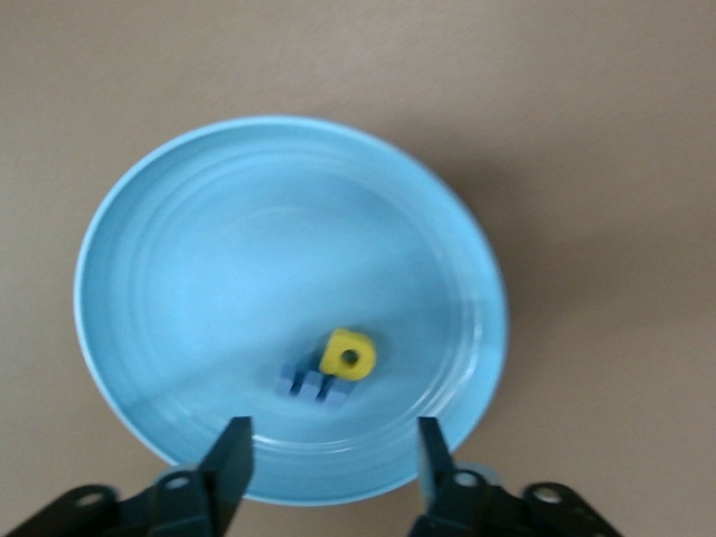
So is the spot at (677, 227) further from the camera than 0.3 metres, would you say?
Options: No | Yes
Answer: No
Please tell me the depth of the spot at (577, 507) as seen from the camera.
Options: 0.18 metres | 0.10 metres | 0.05 metres | 0.03 metres
Answer: 0.10 metres
Is the spot at (354, 389) less than 0.4 metres from the camera?
Options: No | Yes
Answer: Yes
Give the depth of the spot at (20, 171) relative to the camera.
Options: 0.20 metres | 0.12 metres
Answer: 0.20 metres
In this picture, how far from the camera is the spot at (328, 377)?
Options: 0.03 metres | 0.06 metres | 0.22 metres | 0.12 metres
Answer: 0.22 metres
Find the depth of the spot at (347, 274).
Options: 0.04 metres | 0.21 metres | 0.09 metres
Answer: 0.21 metres
